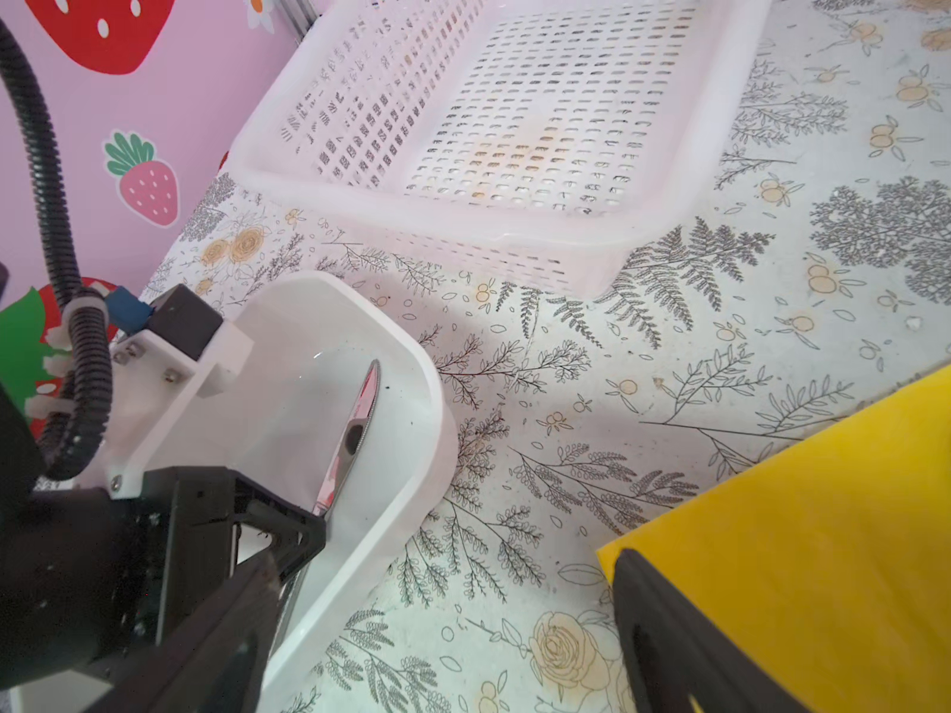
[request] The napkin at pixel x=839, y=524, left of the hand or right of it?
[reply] right
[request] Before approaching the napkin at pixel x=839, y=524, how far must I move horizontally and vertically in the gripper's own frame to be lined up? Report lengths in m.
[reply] right 0.165m, down 0.049m
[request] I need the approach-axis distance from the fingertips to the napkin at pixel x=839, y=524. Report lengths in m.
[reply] approx. 0.054m
